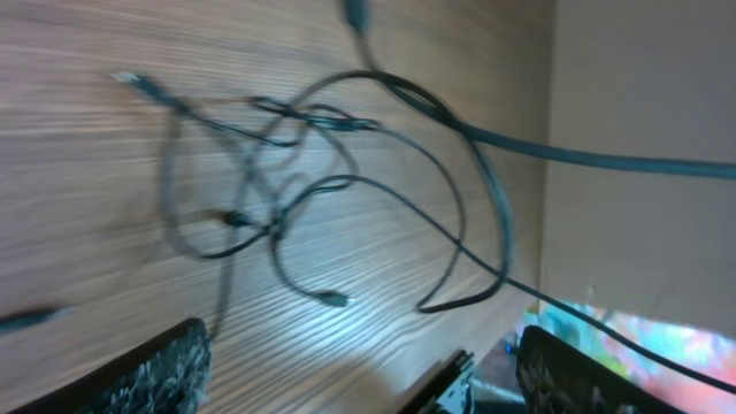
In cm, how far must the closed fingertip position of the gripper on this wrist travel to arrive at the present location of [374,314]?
31.8

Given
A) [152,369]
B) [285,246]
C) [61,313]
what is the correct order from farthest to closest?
[285,246], [61,313], [152,369]

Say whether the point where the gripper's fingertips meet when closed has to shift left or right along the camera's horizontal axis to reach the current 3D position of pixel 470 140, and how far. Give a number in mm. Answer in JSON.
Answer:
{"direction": "right", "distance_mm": 146}

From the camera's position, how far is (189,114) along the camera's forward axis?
0.766ft

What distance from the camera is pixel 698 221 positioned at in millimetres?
669

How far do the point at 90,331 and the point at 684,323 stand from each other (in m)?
0.922

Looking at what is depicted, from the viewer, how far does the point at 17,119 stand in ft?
0.572

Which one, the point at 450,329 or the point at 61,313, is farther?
the point at 450,329

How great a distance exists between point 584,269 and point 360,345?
24.74 inches

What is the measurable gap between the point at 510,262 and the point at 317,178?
0.514 m

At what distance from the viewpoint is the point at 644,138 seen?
0.694m

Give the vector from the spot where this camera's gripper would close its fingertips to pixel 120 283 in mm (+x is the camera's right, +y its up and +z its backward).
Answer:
(-143, -10, -119)

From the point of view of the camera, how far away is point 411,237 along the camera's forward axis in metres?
0.439

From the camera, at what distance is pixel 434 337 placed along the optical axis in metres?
0.511

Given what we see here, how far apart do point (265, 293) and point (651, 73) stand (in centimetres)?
77.1

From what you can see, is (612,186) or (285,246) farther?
(612,186)

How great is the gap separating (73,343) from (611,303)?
89.5 centimetres

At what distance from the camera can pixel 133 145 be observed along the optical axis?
0.696 feet

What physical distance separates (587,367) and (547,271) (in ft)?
2.856

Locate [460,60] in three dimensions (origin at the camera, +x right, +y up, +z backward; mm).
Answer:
(120, 193, -486)

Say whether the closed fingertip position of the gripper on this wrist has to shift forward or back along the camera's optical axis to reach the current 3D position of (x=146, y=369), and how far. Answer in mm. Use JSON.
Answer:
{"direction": "back", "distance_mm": 26}

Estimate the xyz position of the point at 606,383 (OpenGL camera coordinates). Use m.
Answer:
(0.041, -0.030, -0.064)

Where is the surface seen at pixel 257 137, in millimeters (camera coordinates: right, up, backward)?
(-82, 52, -272)

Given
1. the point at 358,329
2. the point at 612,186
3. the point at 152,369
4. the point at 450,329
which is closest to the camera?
the point at 152,369

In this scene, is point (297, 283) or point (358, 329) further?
point (358, 329)

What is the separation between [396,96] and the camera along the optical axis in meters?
0.390

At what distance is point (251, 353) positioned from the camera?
11.32 inches
